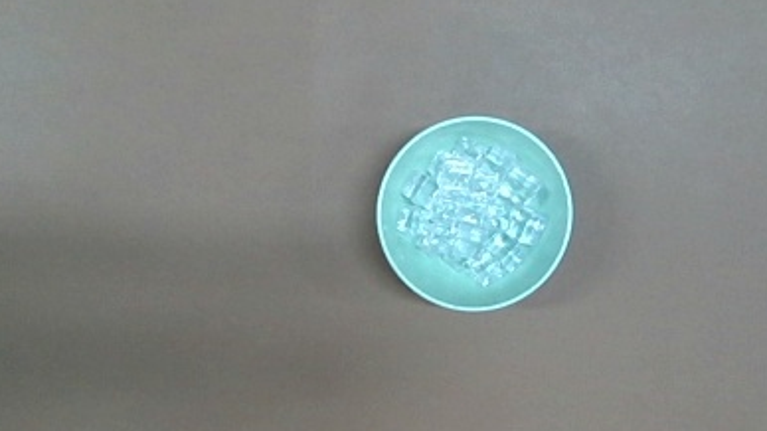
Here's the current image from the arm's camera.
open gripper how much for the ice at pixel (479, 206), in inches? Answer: 3.8 in
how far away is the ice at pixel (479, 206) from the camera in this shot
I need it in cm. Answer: 55.5 cm
